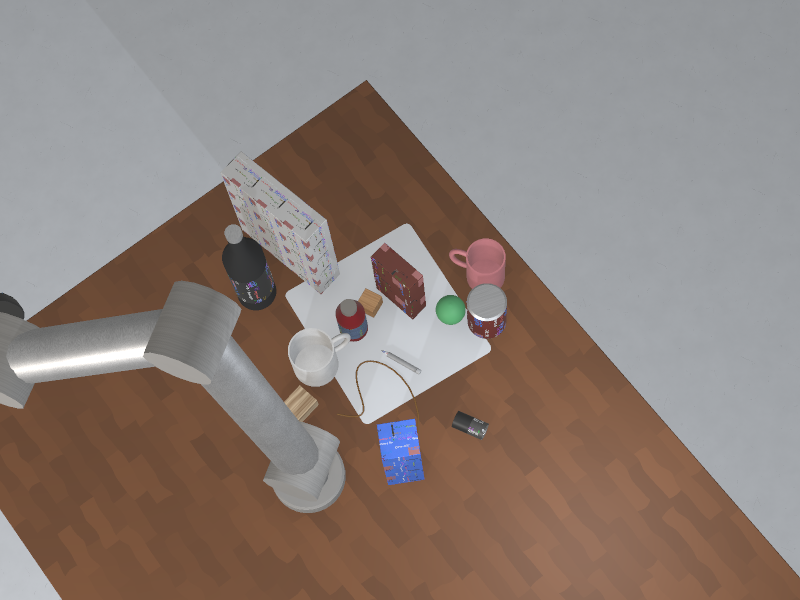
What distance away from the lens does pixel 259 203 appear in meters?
2.761

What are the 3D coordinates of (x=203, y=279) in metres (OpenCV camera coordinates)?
(-0.381, -0.040, 3.009)

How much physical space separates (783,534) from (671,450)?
90.7cm

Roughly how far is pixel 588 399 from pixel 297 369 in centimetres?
54.3

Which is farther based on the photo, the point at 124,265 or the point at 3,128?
the point at 3,128

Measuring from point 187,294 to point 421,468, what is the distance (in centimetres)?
76.7

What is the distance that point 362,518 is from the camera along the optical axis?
283.3cm

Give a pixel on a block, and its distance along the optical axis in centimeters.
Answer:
(370, 302), 293.6 centimeters

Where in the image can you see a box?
[398,281]

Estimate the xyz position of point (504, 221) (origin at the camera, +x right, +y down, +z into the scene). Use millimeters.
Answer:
(264, -198, 3922)

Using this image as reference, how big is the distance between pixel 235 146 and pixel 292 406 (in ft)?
4.317

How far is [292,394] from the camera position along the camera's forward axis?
2890mm

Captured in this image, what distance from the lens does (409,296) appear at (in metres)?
2.836

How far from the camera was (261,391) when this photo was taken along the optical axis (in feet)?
7.797

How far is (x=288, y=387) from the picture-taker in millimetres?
2926

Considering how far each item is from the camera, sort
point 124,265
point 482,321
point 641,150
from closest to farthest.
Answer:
point 482,321, point 124,265, point 641,150

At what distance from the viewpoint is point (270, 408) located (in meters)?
2.433

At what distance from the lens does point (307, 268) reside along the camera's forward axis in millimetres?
2890

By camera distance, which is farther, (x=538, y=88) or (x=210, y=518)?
(x=538, y=88)
